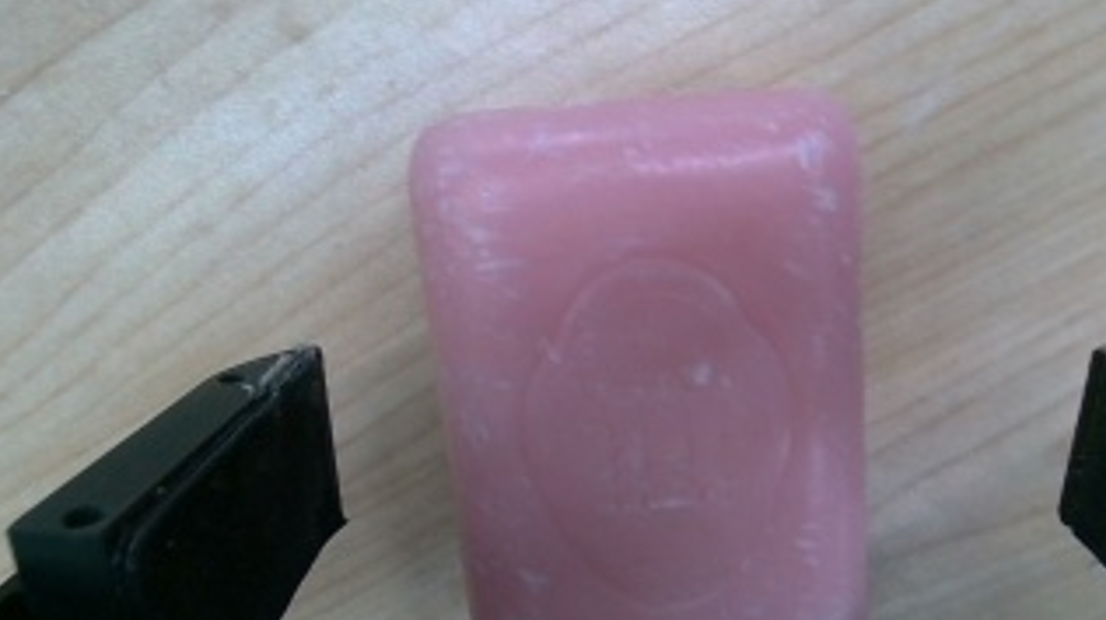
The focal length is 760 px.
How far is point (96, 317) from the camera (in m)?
0.11
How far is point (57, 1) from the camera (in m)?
0.10
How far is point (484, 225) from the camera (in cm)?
8.4
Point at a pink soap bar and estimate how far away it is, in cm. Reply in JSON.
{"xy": [638, 229], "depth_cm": 8.4}
